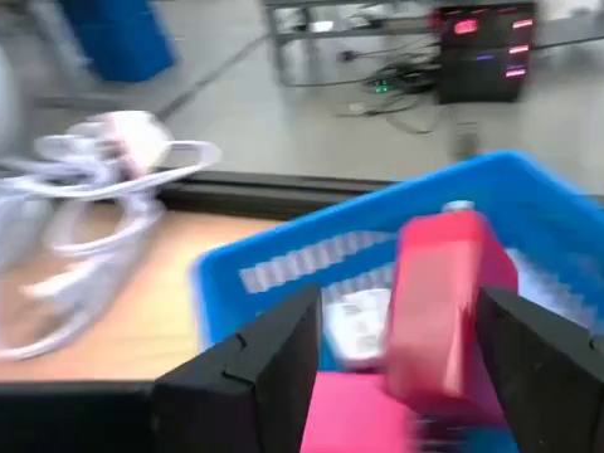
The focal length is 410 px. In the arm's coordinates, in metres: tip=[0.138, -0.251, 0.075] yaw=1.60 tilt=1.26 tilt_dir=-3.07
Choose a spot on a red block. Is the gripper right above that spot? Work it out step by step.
Red block: pixel (438, 308)
Where the gripper would land: (410, 433)
Error right in the image ≈ 0.012 m
Error up in the image ≈ 0.003 m
Image right, in the arm's axes = (cos(yaw), sin(yaw)) = (cos(1.60), sin(1.60)) = (-0.029, 1.000)
Image up, in the arm's axes = (-sin(yaw), cos(yaw)) = (-1.000, -0.029)
Move = error right · image right + error up · image up = 0.012 · (-0.029, 1.000) + 0.003 · (-1.000, -0.029) = (-0.003, 0.012) m
Goal = tip + move = (0.138, -0.251) + (-0.003, 0.012) = (0.135, -0.239) m
Length of the move = √((-0.003)² + 0.012²) = 0.012 m
Lined up (within 0.02 m)? 0.012 < 0.02, so yes
